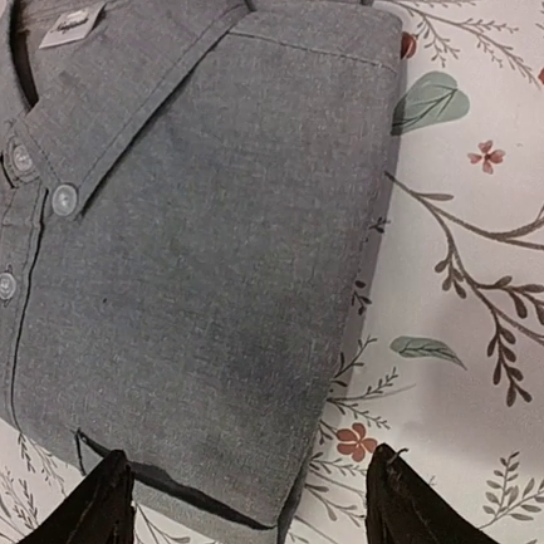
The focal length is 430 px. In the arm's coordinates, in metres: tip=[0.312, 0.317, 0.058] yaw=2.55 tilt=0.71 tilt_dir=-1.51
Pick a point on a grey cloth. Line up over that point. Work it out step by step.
Grey cloth: at (136, 287)
Where the gripper would land: (285, 441)
Gap right in the picture ≈ -0.052 m
Gap up in the picture ≈ 0.046 m
Picture right, in the arm's axes = (cos(yaw), sin(yaw)) = (cos(2.55), sin(2.55)) = (-0.830, 0.558)
Picture up, in the arm's axes = (-sin(yaw), cos(yaw)) = (-0.558, -0.830)
Move = gap right × picture right + gap up × picture up = -0.052 × (-0.830, 0.558) + 0.046 × (-0.558, -0.830) = (0.017, -0.067) m
Goal = tip + move = (0.312, 0.317) + (0.017, -0.067) = (0.329, 0.250) m
Length of the move = √(0.017² + (-0.067)²) = 0.069 m
Lined up before moving (within 0.02 m)? 0.069 ≥ 0.02, so no
